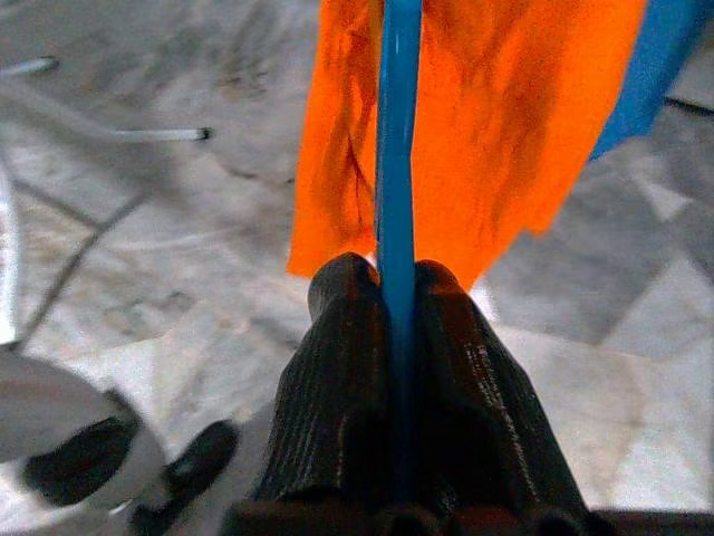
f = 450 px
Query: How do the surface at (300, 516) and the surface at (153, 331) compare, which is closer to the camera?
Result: the surface at (300, 516)
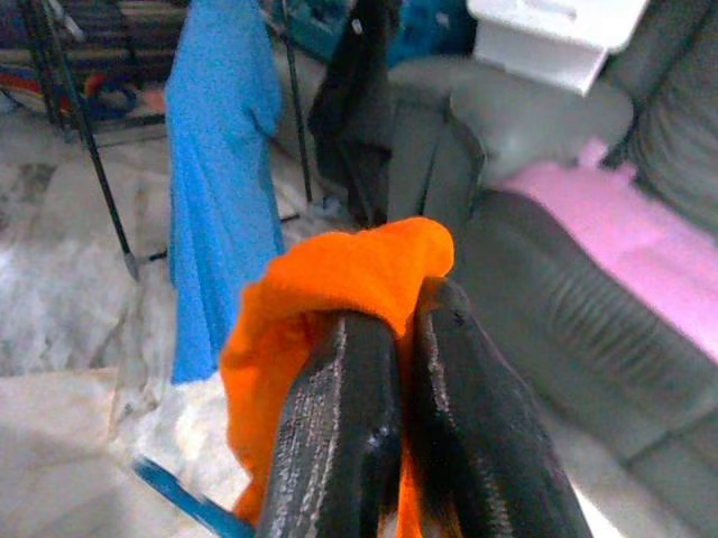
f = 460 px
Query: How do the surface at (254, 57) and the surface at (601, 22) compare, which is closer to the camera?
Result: the surface at (254, 57)
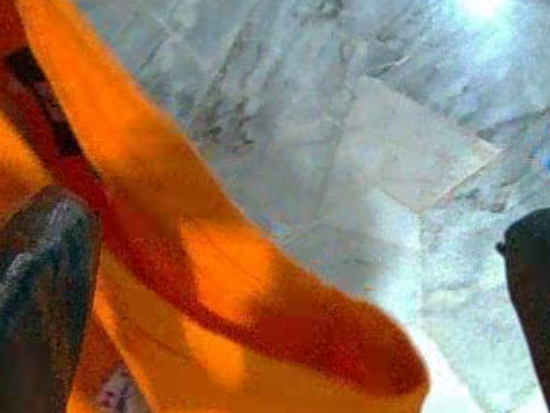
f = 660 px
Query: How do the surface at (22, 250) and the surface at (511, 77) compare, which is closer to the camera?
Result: the surface at (22, 250)
